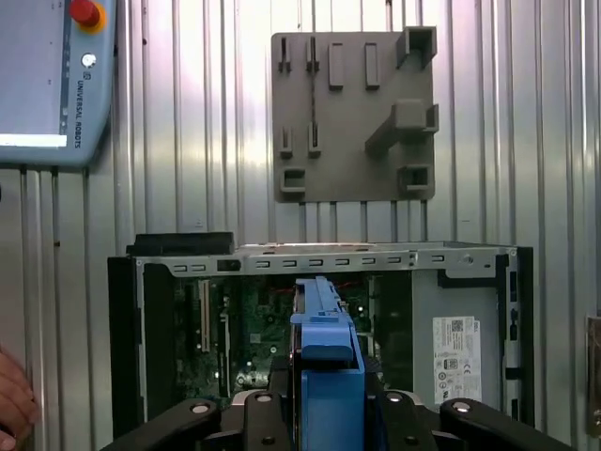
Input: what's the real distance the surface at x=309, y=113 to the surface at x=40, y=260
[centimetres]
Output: 39.7cm
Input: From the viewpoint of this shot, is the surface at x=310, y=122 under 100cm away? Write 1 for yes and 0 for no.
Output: 1
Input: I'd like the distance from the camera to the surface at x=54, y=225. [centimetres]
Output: 47.9cm
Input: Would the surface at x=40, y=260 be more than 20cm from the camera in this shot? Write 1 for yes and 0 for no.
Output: 1
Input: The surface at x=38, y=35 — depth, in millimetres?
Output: 440mm
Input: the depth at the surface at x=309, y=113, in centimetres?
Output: 47.5cm
